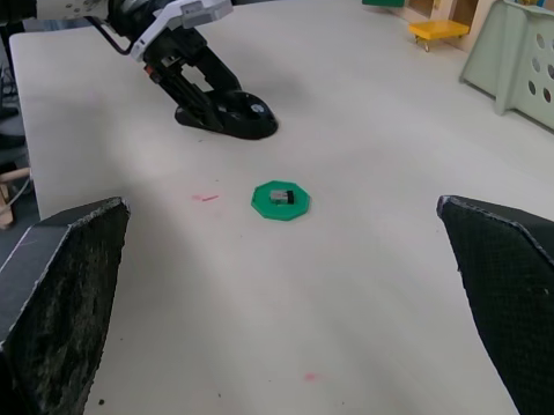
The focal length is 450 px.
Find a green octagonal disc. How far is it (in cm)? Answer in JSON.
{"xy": [280, 200], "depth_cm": 36.6}
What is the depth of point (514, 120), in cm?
47.4
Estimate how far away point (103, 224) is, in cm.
8.6
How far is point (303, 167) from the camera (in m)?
0.413
